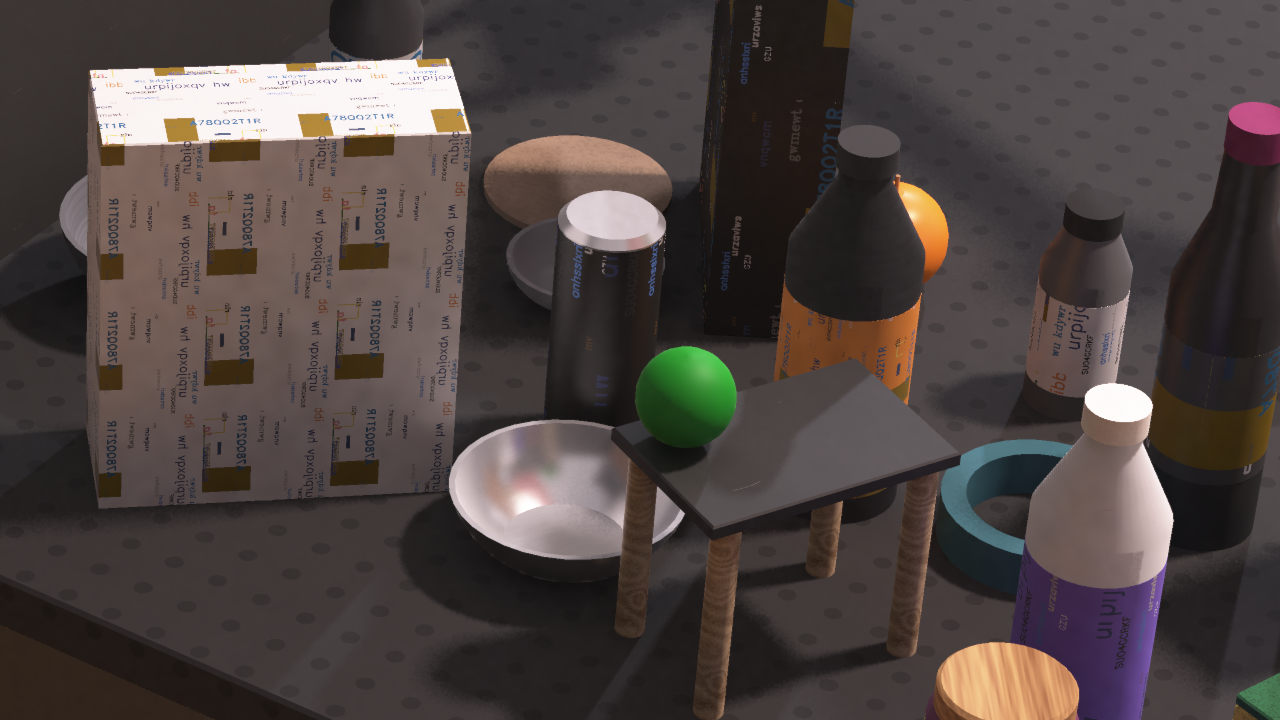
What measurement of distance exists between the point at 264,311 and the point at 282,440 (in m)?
0.076

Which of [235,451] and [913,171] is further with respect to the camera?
[913,171]

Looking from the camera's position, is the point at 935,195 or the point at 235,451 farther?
the point at 935,195

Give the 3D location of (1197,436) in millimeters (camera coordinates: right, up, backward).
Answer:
(271, -37, -2251)

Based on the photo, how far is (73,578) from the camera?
2204 mm

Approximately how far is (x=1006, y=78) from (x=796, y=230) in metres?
0.462

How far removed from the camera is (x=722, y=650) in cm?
212.6

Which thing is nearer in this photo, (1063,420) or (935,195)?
(1063,420)

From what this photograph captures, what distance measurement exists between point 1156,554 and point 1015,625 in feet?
0.266

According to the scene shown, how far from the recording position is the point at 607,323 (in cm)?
225.9

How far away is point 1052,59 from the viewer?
268.5 centimetres

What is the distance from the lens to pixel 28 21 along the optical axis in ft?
7.790

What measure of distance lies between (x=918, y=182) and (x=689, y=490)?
0.504 metres

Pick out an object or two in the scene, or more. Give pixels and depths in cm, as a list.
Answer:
- coaster (567,174): 253.4 cm
- bowl (551,499): 227.6 cm

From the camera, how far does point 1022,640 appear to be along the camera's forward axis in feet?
6.884

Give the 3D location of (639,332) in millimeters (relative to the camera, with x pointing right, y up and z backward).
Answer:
(0, 13, -2270)

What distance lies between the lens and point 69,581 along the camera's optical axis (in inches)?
86.69

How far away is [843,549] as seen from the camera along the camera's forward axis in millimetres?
2268
